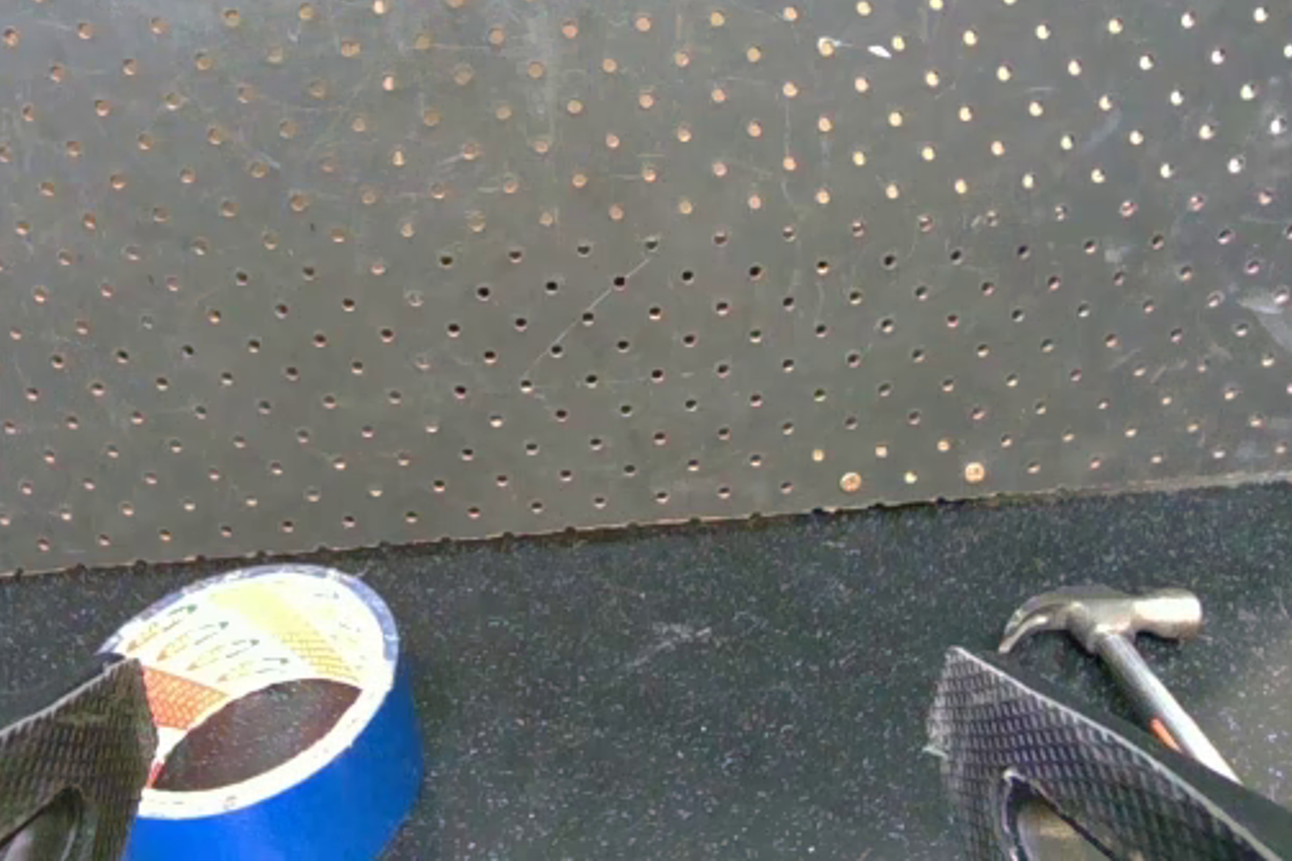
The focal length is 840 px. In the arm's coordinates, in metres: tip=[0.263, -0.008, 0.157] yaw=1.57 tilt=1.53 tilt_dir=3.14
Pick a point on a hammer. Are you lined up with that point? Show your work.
Hammer: at (1121, 646)
Spot straight below the gripper: below the image
Offset right in the image ≈ 0.175 m
Offset up in the image ≈ 0.125 m
Image right, in the arm's axes = (cos(yaw), sin(yaw)) = (cos(1.57), sin(1.57)) = (0.001, 1.000)
Image up, in the arm's axes = (-sin(yaw), cos(yaw)) = (-1.000, 0.001)
Move = offset right * image right + offset up * image up = 0.175 * (0.001, 1.000) + 0.125 * (-1.000, 0.001) = (-0.125, 0.175) m
New position = tip + move = (0.263, -0.008) + (-0.125, 0.175) = (0.138, 0.167) m
Distance to move = sqrt((-0.125)^2 + 0.175^2) = 0.215 m
Lined up (within 0.02 m)? 0.215 >= 0.02, so no
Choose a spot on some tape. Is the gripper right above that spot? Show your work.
Tape: at (263, 708)
Spot straight below the gripper: below the image
Offset right in the image ≈ -0.108 m
Offset up in the image ≈ 0.124 m
Image right, in the arm's axes = (cos(yaw), sin(yaw)) = (cos(1.57), sin(1.57)) = (0.001, 1.000)
Image up, in the arm's axes = (-sin(yaw), cos(yaw)) = (-1.000, 0.001)
Move = offset right * image right + offset up * image up = -0.108 * (0.001, 1.000) + 0.124 * (-1.000, 0.001) = (-0.124, -0.108) m
New position = tip + move = (0.263, -0.008) + (-0.124, -0.108) = (0.139, -0.116) m
Distance to move = sqrt((-0.124)^2 + (-0.108)^2) = 0.164 m
Lined up (within 0.02 m)? 0.164 >= 0.02, so no
